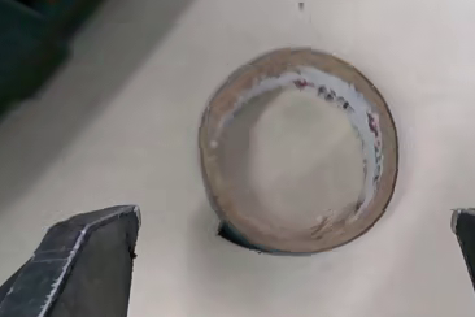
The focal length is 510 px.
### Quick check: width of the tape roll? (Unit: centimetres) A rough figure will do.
5

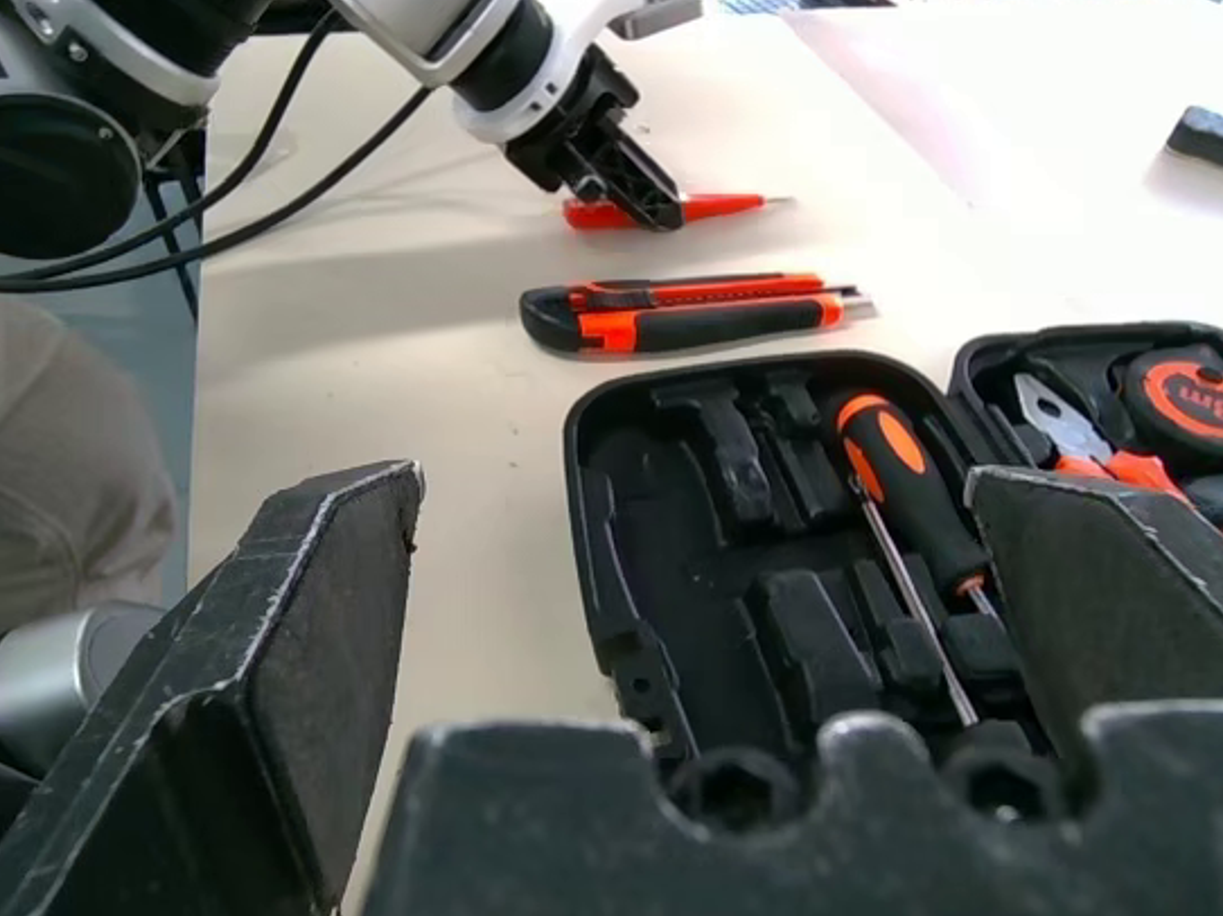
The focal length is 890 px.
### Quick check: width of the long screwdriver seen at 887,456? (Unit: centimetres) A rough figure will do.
2

